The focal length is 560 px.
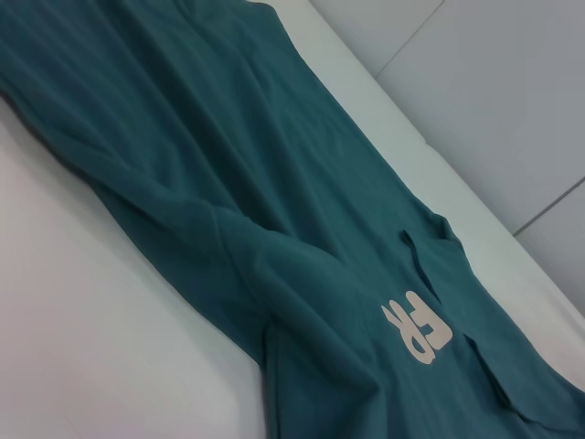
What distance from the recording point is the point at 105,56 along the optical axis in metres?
0.38

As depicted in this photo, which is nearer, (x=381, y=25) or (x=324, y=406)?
(x=324, y=406)

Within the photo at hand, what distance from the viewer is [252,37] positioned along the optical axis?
24.20 inches

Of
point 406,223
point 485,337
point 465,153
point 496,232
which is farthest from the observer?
point 465,153

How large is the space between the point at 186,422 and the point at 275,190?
8.49 inches

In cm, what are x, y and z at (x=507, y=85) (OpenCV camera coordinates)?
(36.2, -22.6, 91.8)

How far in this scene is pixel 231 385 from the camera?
0.25 m

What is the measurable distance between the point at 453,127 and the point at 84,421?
2.913 ft

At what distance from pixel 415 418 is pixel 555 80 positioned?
2.437ft

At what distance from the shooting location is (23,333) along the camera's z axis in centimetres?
19.9

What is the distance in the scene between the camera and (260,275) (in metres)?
0.27

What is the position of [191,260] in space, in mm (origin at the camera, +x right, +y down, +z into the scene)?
(-46, 18, 271)

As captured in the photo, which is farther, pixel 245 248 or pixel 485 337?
pixel 485 337

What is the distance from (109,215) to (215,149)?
120 mm

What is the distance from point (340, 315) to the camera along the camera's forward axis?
0.28 m

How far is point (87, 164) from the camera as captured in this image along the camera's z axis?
10.56 inches

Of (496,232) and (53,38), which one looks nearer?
(53,38)

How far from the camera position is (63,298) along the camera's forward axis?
22.1 centimetres

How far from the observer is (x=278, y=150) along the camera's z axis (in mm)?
444

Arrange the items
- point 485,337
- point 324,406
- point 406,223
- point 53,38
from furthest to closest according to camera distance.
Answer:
1. point 406,223
2. point 485,337
3. point 53,38
4. point 324,406

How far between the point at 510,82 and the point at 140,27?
68.8 cm

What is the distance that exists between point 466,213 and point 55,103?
609 mm

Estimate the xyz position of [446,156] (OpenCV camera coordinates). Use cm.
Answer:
(28.0, -11.7, 97.8)
